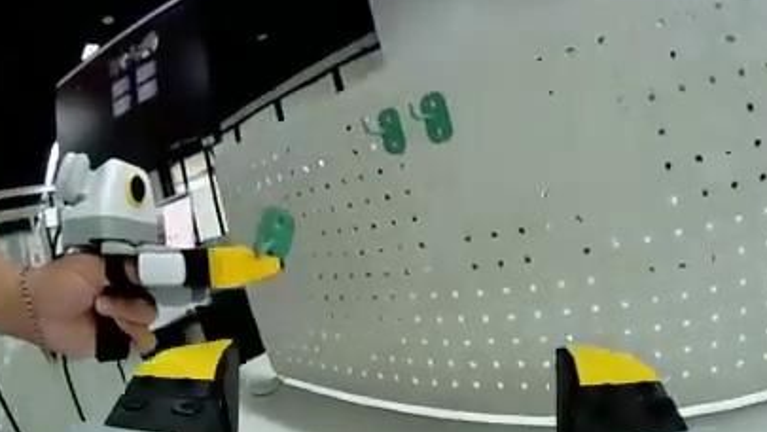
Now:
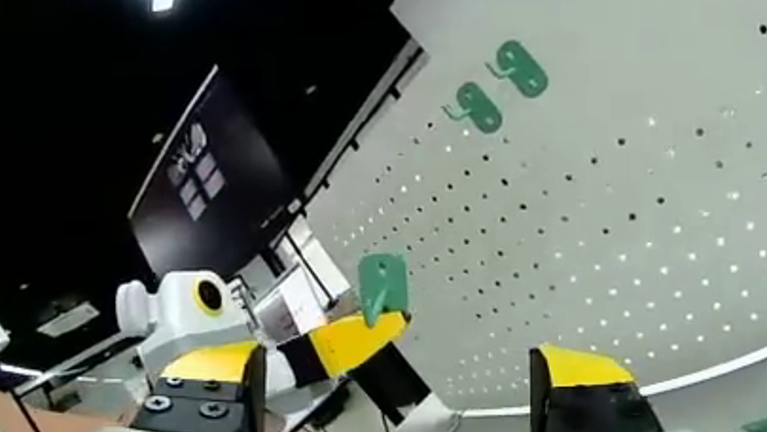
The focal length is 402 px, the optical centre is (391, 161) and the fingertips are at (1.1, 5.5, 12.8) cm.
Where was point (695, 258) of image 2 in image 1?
[536, 318]
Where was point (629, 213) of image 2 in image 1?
[495, 260]
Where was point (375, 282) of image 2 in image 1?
[270, 230]
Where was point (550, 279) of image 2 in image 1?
[394, 289]
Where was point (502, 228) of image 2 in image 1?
[371, 233]
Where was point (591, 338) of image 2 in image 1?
[411, 351]
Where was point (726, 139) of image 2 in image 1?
[599, 233]
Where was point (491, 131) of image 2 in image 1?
[394, 154]
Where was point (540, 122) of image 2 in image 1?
[435, 164]
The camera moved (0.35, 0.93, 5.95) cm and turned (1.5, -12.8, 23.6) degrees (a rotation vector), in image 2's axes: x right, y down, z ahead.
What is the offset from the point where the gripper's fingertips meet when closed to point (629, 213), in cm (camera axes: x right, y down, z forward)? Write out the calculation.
Same point in image 1: (495, 260)
Lens distortion: too large to triangulate
Estimated depth ~ 25.3 cm
Right of the camera ~ 17.3 cm
Down from the camera ~ 3.7 cm
From the fingertips = (right, down, depth) - fingertips = (17.3, 3.7, 25.3) - (1.1, 5.5, 12.8) = (16.2, -1.8, 12.5) cm
Is that point where the fingertips would close? no
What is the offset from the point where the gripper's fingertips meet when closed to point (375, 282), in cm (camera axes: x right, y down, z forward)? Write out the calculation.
Same point in image 1: (270, 230)
Lens distortion: too large to triangulate
Estimated depth ~ 22.4 cm
Right of the camera ~ -0.9 cm
Down from the camera ~ 7.0 cm
From the fingertips = (right, down, depth) - fingertips = (-0.9, 7.0, 22.4) - (1.1, 5.5, 12.8) = (-2.0, 1.5, 9.6) cm
Is that point where the fingertips would close? no
